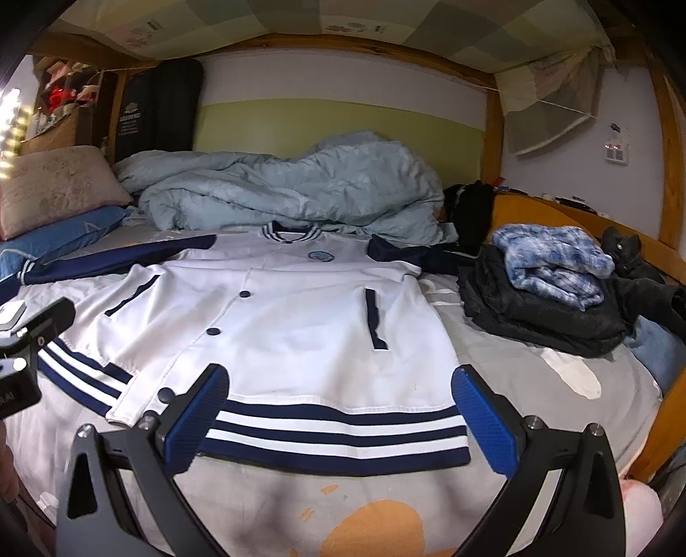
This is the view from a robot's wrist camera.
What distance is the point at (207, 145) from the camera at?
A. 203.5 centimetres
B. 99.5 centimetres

B

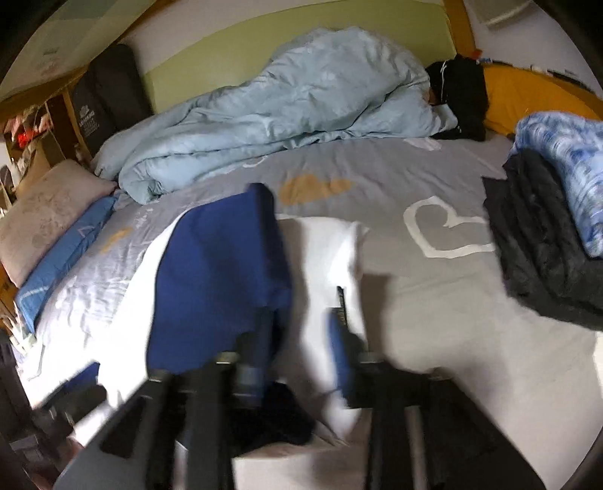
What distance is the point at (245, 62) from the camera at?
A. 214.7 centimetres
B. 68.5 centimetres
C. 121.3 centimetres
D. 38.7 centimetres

B

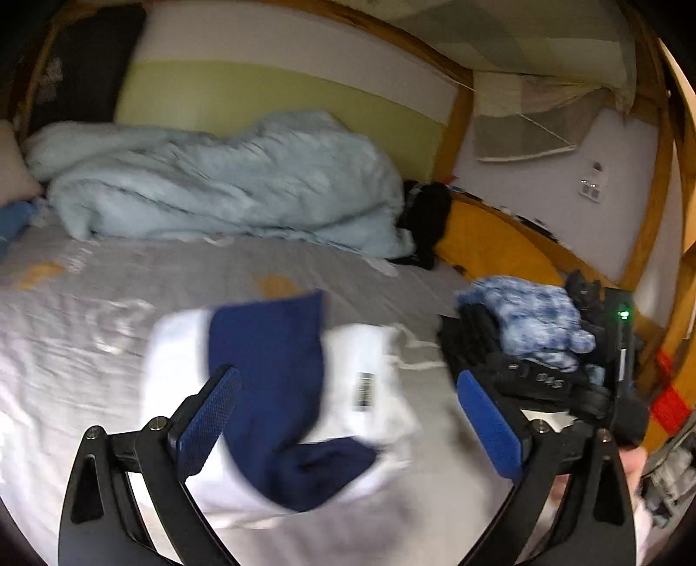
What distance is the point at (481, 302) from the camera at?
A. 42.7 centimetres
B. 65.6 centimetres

A

